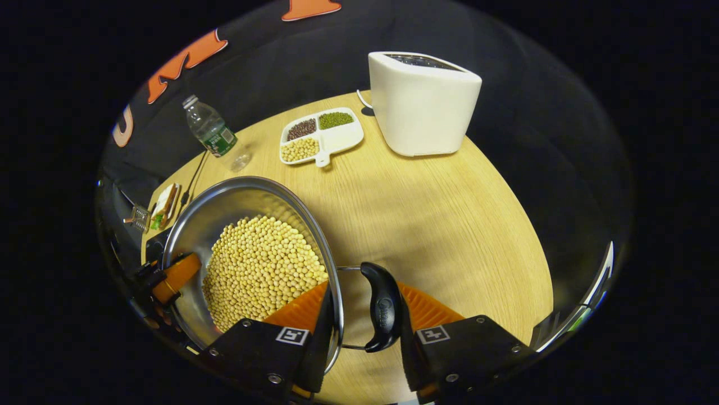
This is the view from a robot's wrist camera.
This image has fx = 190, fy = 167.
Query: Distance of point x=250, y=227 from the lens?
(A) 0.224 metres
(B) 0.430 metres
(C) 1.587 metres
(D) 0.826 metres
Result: A
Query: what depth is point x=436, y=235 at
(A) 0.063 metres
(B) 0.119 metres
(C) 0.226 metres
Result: C
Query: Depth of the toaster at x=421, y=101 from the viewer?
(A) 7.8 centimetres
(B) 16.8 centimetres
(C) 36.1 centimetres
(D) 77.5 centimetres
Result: B
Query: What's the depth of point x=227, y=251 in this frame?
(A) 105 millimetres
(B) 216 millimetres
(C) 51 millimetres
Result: B
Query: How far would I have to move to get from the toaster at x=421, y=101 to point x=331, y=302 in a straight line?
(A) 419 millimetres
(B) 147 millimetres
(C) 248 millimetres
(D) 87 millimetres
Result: C
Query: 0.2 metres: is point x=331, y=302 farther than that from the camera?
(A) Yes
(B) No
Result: B
